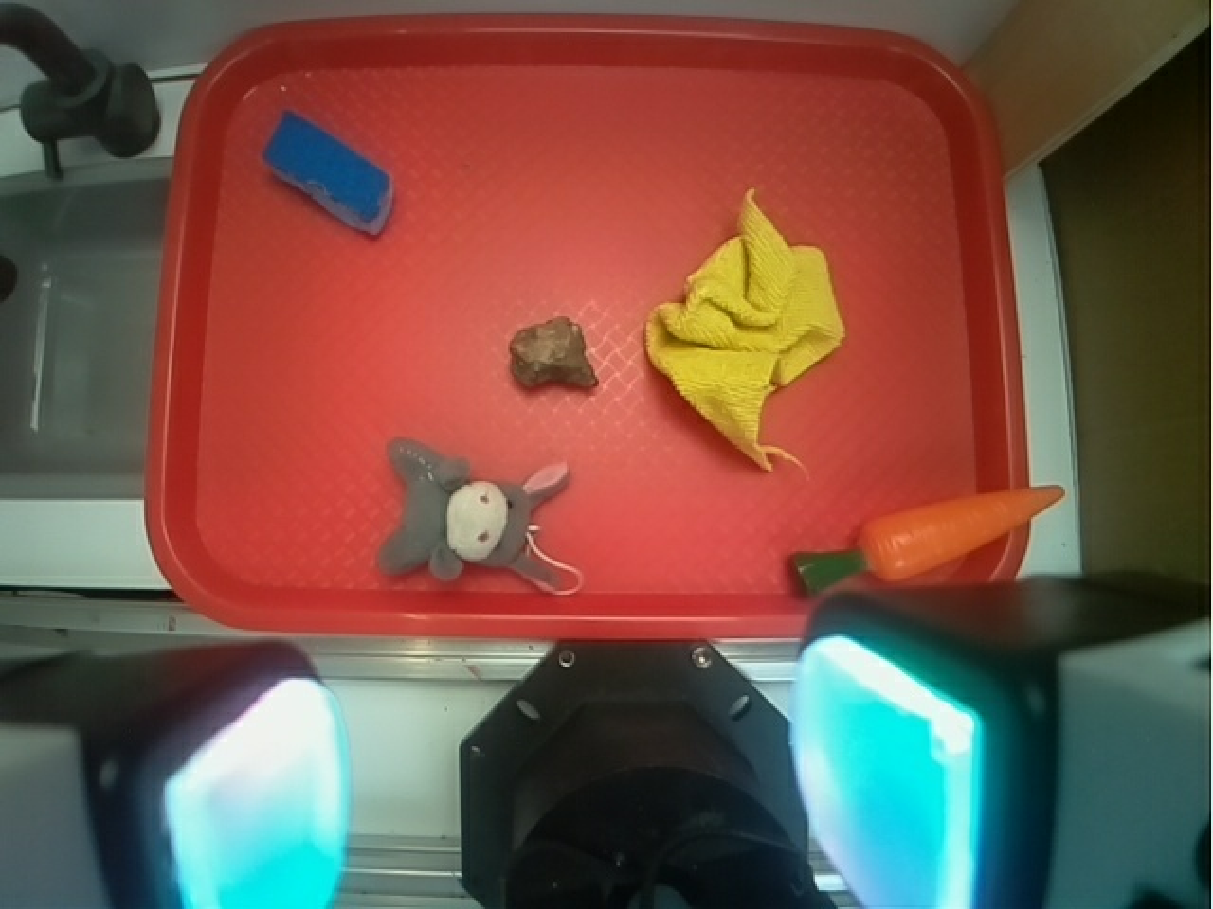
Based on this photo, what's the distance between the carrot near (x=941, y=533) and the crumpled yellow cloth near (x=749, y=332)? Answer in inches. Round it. 5 in.
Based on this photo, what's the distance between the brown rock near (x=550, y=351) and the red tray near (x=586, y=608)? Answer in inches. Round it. 5 in.
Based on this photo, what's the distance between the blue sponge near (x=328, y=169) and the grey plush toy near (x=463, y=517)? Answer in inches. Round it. 7 in.
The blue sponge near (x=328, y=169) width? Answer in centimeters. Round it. 3 cm.
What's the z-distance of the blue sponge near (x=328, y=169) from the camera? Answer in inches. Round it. 11 in.
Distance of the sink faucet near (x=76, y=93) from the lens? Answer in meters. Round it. 0.27 m.
